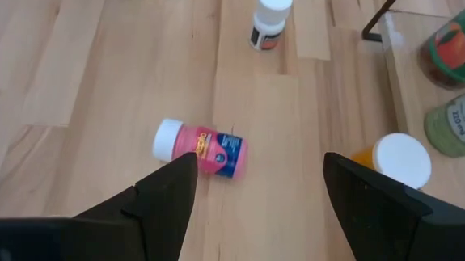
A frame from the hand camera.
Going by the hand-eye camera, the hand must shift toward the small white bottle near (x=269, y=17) up.
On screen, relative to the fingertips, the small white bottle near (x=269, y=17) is higher.
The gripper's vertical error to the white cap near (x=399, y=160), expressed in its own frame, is 4.7 centimeters down.
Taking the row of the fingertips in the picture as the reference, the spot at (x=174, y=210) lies below it.
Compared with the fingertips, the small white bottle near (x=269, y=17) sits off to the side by 1.9 centimeters right.
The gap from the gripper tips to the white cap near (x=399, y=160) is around 14.8 centimeters.
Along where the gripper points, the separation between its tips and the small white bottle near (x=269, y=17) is 17.7 centimeters.
